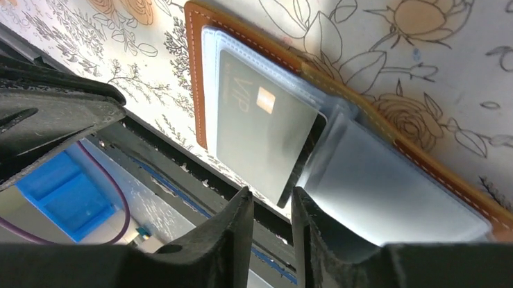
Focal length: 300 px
How far from the camera would you say the grey credit card near (271, 127) is?
A) 8 cm B) 14 cm
Answer:
B)
